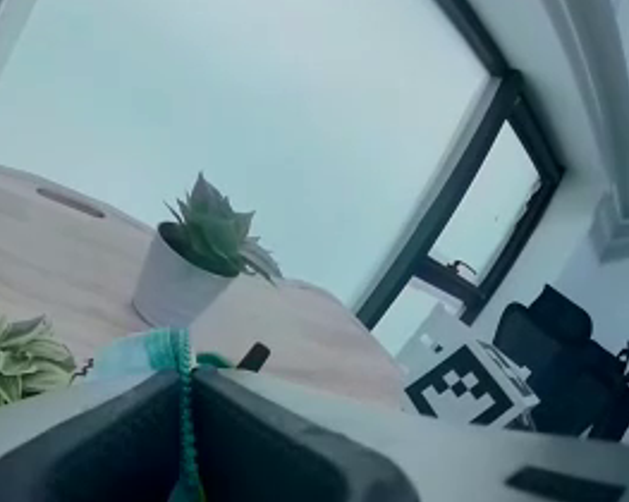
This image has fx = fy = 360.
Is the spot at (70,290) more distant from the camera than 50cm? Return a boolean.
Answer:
false
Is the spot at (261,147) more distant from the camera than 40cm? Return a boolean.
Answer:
true
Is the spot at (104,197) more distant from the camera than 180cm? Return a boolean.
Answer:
false
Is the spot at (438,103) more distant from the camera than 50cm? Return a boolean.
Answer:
true
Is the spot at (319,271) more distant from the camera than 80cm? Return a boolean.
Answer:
true
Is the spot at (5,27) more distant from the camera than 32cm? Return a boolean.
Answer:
true
